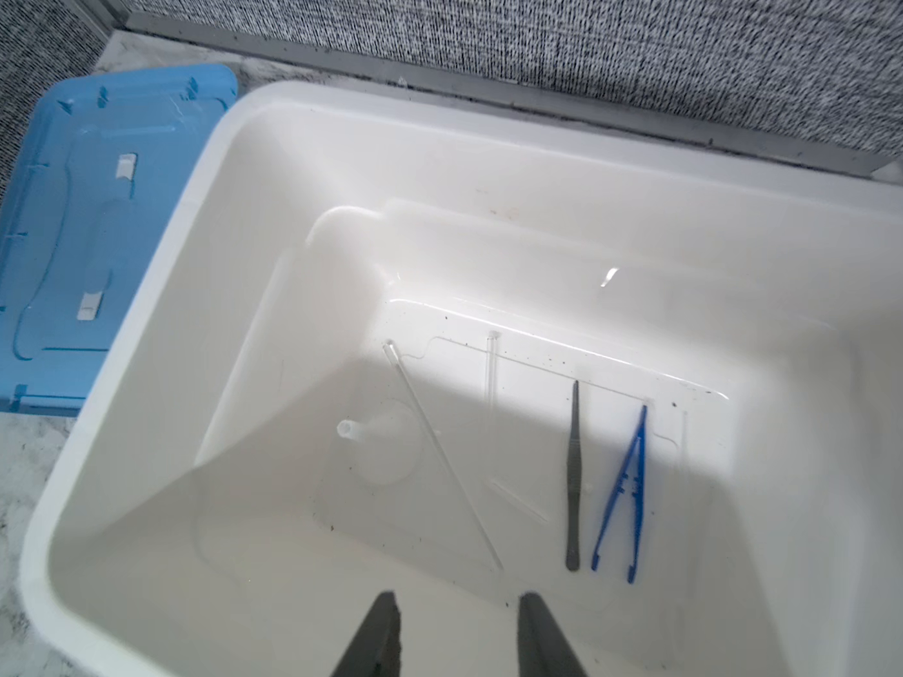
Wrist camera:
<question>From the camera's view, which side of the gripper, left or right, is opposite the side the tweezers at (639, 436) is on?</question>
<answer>Left</answer>
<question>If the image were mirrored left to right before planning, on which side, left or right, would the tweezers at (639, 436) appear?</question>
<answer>Left</answer>
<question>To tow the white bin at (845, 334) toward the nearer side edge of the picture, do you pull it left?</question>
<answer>No</answer>
